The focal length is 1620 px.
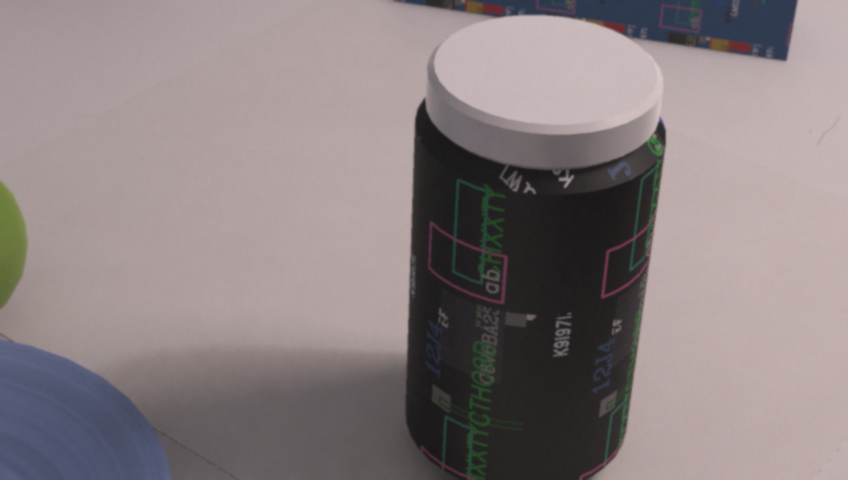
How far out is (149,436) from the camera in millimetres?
522

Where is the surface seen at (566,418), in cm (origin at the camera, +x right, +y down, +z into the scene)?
(4.5, 5.6, 51.1)

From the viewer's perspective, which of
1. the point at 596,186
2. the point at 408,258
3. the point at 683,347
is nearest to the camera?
the point at 596,186

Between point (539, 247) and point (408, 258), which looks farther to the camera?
point (408, 258)

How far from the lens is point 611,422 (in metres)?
0.526

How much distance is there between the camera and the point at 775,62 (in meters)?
0.783

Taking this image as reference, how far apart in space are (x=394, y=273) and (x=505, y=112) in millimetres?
185

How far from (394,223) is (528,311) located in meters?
0.184

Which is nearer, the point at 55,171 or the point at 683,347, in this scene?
the point at 683,347

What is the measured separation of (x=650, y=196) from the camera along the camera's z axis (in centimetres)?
48.2

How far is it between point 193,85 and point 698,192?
23.6 cm

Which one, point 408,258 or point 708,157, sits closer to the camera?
point 408,258

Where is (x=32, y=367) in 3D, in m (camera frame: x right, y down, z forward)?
(-0.133, 0.043, 0.551)

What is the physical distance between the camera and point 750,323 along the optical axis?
2.013 feet

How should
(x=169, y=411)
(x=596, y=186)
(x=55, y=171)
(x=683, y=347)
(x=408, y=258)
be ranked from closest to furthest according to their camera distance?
(x=596, y=186) → (x=169, y=411) → (x=683, y=347) → (x=408, y=258) → (x=55, y=171)

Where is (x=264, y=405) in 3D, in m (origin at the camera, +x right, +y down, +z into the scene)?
(-0.056, 0.058, 0.566)

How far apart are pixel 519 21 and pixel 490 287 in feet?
0.278

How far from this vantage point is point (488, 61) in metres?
0.481

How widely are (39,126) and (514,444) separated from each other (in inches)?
11.94

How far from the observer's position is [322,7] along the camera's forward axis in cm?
81.4

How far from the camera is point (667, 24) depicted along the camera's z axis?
790 mm

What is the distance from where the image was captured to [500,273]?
0.478m

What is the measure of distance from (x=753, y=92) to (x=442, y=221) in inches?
12.63
